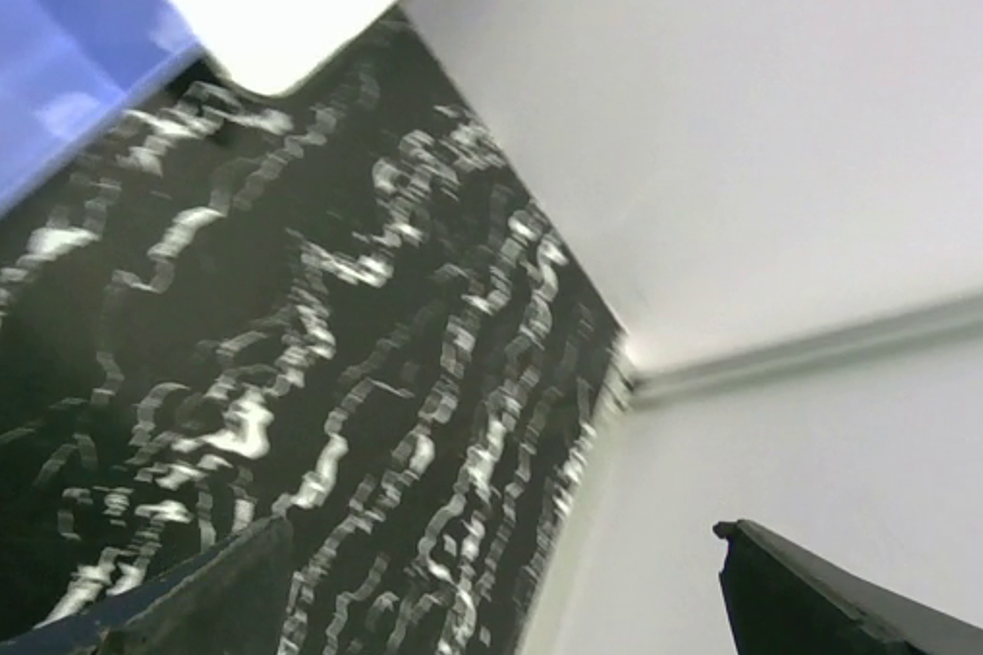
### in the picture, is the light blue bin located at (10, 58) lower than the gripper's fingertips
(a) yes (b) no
b

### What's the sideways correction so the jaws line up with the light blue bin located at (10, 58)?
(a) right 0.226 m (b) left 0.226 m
b

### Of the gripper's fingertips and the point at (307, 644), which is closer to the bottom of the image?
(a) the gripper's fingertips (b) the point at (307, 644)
b

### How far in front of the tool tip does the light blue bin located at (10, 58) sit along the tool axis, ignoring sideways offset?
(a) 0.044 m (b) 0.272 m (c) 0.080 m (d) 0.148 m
b

